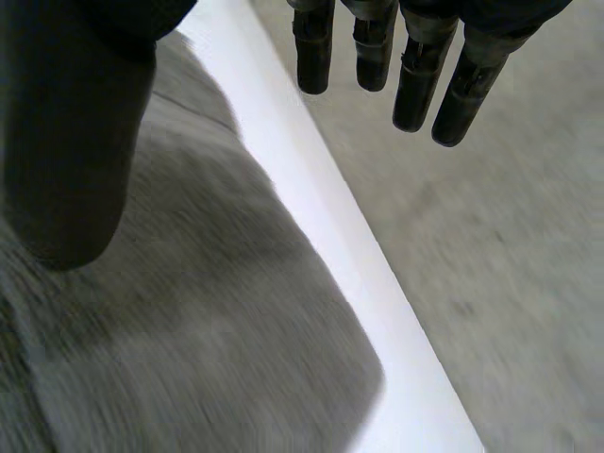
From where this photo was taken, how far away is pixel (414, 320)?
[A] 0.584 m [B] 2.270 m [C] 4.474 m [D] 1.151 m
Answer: A
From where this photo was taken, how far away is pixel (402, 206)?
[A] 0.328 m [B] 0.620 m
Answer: B
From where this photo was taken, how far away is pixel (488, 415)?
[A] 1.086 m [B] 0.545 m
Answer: B
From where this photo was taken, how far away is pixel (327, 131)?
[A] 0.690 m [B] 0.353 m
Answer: A
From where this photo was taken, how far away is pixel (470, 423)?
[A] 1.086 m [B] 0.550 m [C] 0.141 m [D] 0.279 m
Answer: B
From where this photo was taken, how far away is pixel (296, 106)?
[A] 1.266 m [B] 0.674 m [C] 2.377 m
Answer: B
